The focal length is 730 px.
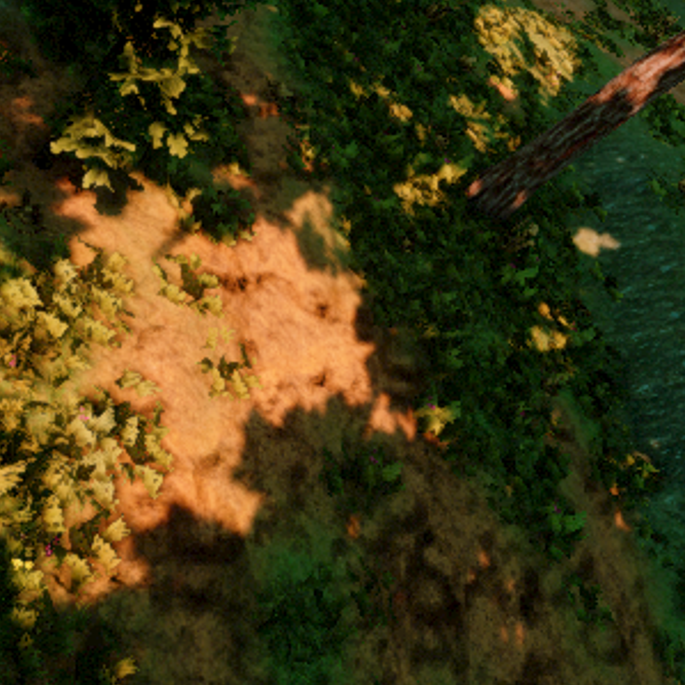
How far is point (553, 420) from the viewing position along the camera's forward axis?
11417 mm

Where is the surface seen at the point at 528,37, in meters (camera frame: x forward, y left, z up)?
(17.13, -3.84, 6.66)

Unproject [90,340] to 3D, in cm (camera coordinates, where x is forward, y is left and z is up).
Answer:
(627, 228, 2)

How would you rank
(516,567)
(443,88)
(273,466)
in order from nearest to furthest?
(273,466)
(516,567)
(443,88)

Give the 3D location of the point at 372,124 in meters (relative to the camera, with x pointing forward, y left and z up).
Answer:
(11.78, -0.36, 3.40)

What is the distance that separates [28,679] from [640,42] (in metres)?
22.9

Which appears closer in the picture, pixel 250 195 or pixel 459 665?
pixel 459 665

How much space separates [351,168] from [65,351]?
6143 mm

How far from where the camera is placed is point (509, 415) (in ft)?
35.3

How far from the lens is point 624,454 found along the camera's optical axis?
12118mm

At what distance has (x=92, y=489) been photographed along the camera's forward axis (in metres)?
5.57

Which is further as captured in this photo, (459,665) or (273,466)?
(459,665)

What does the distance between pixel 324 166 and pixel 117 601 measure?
7038 millimetres

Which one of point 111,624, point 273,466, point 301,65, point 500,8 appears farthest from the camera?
point 500,8

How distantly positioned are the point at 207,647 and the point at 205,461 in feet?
5.31

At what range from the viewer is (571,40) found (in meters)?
18.0

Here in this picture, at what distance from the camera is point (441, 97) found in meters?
13.7

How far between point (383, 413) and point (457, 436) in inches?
48.7

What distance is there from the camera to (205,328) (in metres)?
7.43

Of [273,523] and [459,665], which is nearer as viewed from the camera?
[273,523]

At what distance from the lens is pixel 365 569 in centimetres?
754

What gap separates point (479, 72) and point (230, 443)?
10.7 metres

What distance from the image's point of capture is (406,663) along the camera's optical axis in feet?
24.5
